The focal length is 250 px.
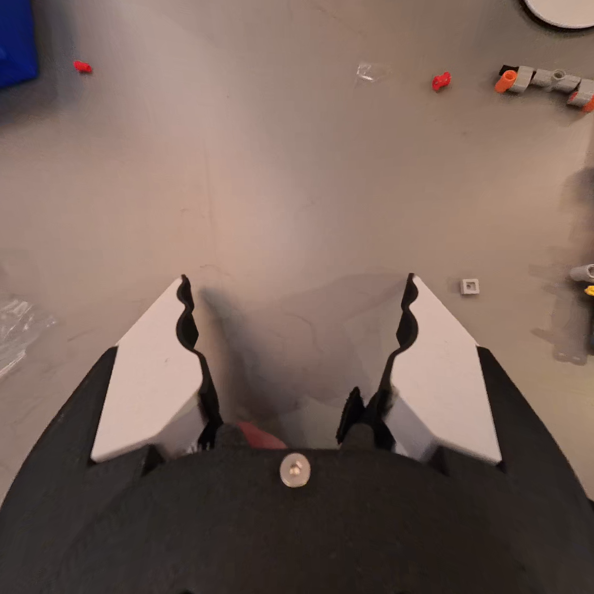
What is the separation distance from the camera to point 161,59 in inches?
7.29

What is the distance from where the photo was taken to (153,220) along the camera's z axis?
0.165 m

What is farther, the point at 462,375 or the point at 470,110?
the point at 470,110

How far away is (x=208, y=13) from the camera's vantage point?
188mm

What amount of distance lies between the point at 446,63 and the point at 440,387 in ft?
0.697

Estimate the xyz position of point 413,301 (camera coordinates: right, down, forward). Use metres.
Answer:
(0.051, 0.002, 0.110)

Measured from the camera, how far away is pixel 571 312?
135 millimetres

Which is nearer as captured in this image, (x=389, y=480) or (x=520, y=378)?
(x=389, y=480)

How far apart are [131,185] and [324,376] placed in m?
0.179

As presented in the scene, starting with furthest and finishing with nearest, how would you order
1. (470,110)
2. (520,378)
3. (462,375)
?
1. (470,110)
2. (520,378)
3. (462,375)

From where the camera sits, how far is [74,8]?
0.200 meters

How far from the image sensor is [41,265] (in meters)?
0.166

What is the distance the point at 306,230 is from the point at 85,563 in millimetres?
148

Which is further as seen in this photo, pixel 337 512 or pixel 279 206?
pixel 279 206

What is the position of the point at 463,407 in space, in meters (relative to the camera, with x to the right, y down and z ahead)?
(0.043, 0.029, 0.065)

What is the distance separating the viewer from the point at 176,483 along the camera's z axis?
4.7cm

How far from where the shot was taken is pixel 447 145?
0.156 m

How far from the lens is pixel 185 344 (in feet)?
0.305

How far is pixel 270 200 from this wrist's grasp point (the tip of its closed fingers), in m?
0.051

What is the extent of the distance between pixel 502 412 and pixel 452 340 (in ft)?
0.086

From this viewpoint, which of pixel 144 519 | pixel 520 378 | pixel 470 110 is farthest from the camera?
pixel 470 110

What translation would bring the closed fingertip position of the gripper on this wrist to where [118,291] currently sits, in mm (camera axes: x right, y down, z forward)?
(-114, 12, 8)

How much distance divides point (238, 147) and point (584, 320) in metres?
0.228

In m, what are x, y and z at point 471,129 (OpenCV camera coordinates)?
(0.109, -0.105, 0.156)

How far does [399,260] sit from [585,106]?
0.480ft

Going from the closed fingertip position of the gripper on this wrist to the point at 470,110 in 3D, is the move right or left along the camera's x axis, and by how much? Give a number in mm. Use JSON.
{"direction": "right", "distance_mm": 110}

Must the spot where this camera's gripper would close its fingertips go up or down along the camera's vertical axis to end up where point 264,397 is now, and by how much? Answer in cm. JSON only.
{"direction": "down", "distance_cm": 7.3}
